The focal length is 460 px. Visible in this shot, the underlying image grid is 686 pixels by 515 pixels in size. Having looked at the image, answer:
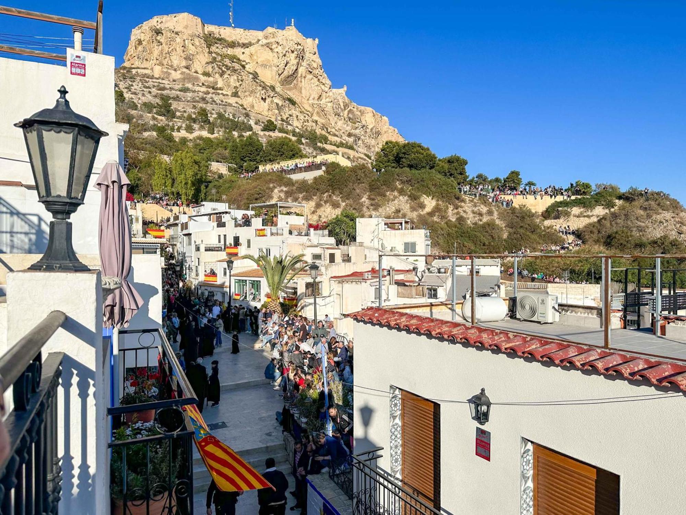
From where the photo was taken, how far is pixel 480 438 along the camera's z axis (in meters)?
5.64

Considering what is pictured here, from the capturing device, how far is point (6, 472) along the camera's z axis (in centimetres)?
128

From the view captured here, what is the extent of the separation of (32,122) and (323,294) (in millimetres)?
25639

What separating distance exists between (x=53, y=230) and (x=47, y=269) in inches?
15.6

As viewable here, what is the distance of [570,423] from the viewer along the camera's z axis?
4.72m

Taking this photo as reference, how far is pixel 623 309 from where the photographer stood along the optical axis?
7.28 meters

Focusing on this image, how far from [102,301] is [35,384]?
1.16 m

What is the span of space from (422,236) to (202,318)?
70.1ft

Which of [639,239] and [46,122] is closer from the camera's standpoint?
[46,122]

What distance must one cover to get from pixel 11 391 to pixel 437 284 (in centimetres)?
2005

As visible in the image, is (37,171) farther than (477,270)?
No

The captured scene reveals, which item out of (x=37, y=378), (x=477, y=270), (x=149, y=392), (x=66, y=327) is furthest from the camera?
(x=477, y=270)

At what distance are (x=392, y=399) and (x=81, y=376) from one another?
546cm

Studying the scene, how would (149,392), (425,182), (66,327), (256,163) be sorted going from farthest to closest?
(256,163), (425,182), (149,392), (66,327)

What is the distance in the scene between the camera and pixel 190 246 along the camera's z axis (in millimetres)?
43969

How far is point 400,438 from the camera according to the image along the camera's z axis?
7.10 meters

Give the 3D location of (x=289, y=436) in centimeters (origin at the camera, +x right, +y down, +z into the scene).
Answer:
(-116, 385, 998)

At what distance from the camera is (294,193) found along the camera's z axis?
6216cm

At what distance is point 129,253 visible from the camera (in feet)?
20.4

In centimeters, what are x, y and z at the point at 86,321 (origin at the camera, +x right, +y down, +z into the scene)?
(-134, 34, 242)

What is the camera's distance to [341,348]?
1389cm

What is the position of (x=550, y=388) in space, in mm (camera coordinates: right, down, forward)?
(2207, 1393, 4926)
